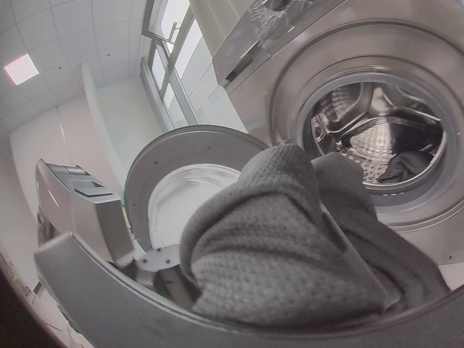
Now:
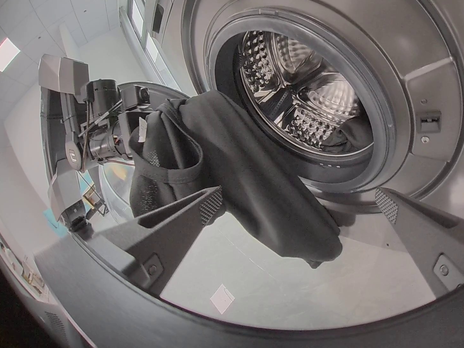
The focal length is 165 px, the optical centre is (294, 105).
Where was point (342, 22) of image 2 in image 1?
[428, 74]
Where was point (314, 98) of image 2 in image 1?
[356, 143]
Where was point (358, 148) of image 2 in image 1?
[418, 172]
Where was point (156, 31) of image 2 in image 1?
[228, 78]
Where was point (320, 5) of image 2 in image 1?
[415, 65]
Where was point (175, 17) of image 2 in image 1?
[268, 67]
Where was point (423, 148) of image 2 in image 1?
out of view
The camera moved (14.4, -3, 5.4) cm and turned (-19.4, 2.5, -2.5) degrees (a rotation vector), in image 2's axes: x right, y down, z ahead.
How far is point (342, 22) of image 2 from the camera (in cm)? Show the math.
Same point in image 1: (428, 74)
Lens distortion: too large to triangulate
Estimated depth ≈ 12.0 cm
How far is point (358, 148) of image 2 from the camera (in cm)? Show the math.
Same point in image 1: (418, 172)
Lens distortion: too large to triangulate
Estimated depth ≈ 31.0 cm
